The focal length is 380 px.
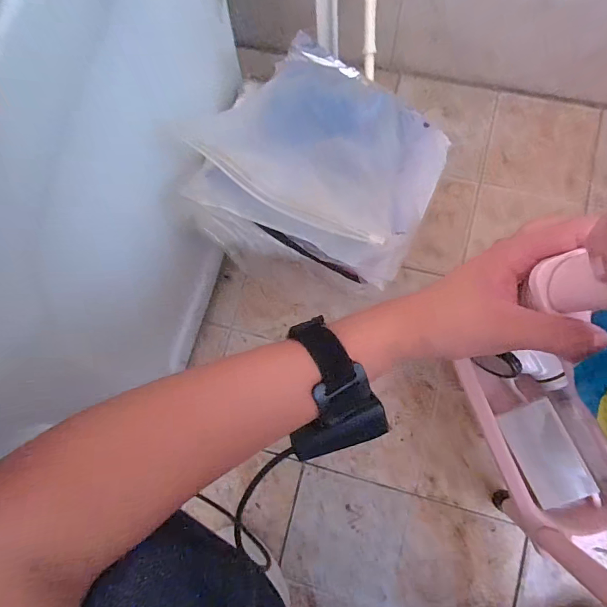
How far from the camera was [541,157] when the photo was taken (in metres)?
0.553

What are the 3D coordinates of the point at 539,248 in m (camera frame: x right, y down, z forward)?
(0.145, -0.034, 0.236)

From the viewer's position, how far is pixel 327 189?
32.3 cm

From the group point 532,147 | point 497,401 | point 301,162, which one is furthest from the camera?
point 532,147

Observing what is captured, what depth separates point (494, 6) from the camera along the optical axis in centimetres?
46.4

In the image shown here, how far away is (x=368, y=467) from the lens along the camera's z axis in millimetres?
515

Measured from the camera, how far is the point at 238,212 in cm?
34.4

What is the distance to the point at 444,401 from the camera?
20.46 inches

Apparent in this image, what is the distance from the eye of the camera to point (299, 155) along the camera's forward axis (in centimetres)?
34.5

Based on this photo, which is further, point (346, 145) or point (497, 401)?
point (497, 401)

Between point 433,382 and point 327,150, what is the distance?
337 mm

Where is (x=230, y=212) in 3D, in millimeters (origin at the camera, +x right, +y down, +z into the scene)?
(-66, -83, 347)

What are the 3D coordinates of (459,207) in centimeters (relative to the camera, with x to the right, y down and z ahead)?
(22.5, -13.8, 55.2)

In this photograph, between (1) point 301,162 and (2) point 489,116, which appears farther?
(2) point 489,116

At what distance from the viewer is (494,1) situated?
0.458 meters

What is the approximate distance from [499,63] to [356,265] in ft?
1.435

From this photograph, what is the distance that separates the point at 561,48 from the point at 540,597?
27.46 inches

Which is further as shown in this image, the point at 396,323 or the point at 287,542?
the point at 287,542

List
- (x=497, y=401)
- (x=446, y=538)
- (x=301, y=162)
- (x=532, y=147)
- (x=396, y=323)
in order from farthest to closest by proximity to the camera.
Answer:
(x=532, y=147), (x=446, y=538), (x=497, y=401), (x=301, y=162), (x=396, y=323)

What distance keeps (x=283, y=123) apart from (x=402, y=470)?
1.468 feet

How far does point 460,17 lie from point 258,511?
697mm

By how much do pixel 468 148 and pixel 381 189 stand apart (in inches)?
12.60

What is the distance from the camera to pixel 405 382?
1.713ft
